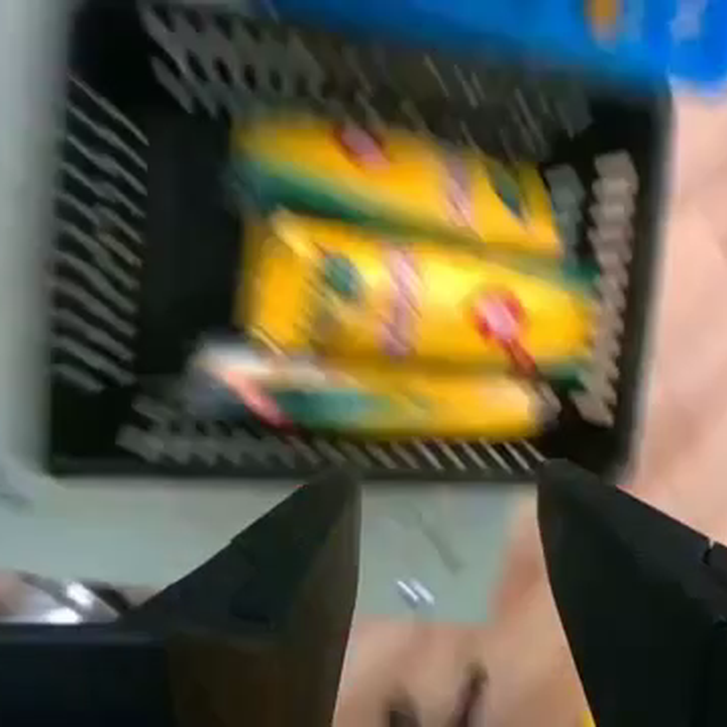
**Calculate the gripper-frame translation, excluding approach, that aligns the gripper with the black bin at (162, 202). In millimetres, please. No need to be exact. Use a full sentence.**
Lining the jaws up with the black bin requires a translation of 81 mm to the left and 35 mm up.

**How far must the end effector move forward until its tips are level with the yellow pack at (382, 178)? In millimetres, please. No need to be exact. Use a full sentence.**
In the pointing direction, the distance still to close between the jaws and the yellow pack at (382, 178) is 103 mm.

**Looking at the image, how far left or right of the fingertips is the yellow pack at (382, 178)? In millimetres, please. No need to be exact. Use a full sentence.**
The left/right gap between the gripper fingers and the yellow pack at (382, 178) measures 14 mm to the left.

**What's the remaining forward stroke to the black bin? In millimetres, please. No need to be exact. Use a full sentence.**
The forward distance from the fingertips along the approach axis to the black bin is 107 mm.

